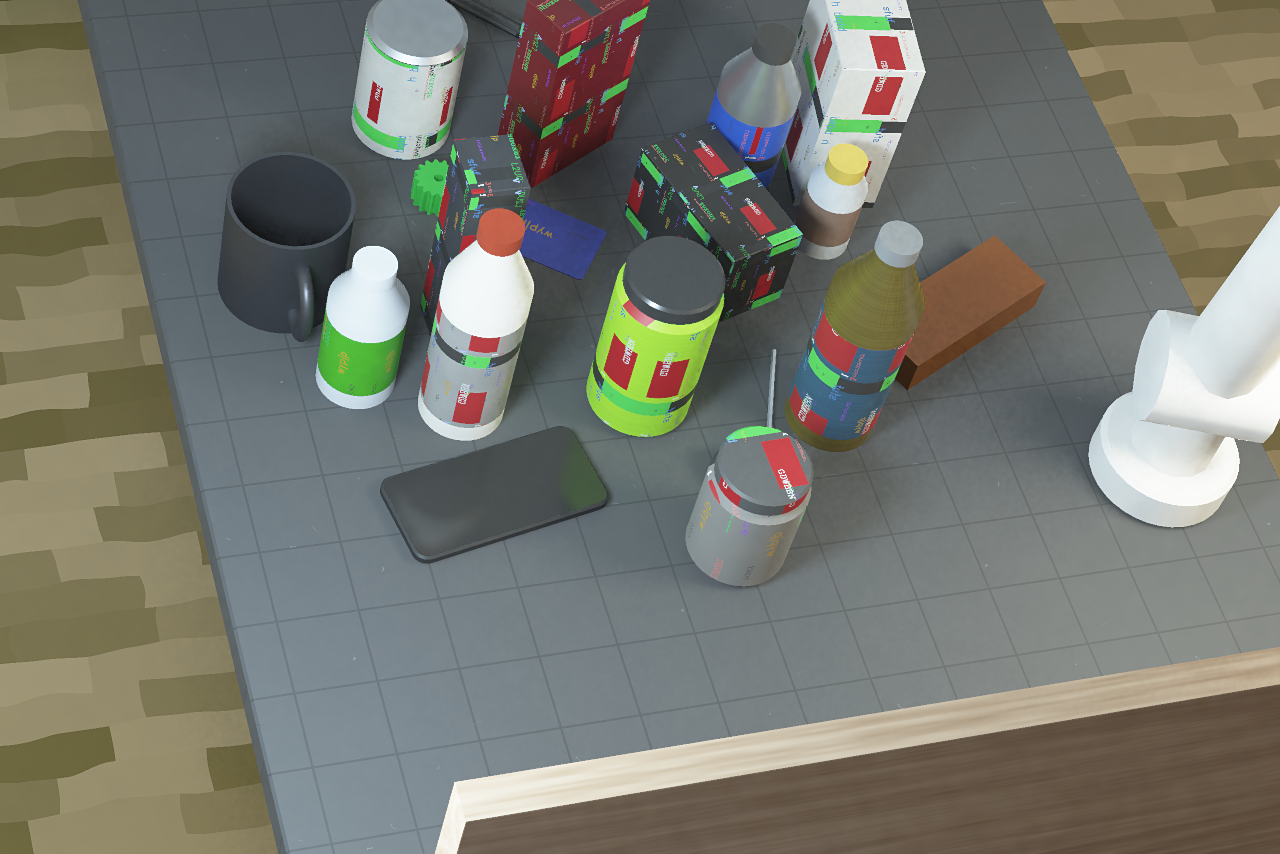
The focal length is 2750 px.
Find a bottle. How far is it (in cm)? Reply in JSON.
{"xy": [858, 343], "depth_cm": 187.3}
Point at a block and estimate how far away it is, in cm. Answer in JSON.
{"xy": [968, 307], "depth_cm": 203.8}
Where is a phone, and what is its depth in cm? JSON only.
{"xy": [493, 494], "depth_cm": 188.1}
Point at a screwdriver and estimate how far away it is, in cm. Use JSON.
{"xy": [489, 16], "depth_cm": 215.0}
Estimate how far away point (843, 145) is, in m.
2.028
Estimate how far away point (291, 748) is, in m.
1.745
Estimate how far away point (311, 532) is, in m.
1.845
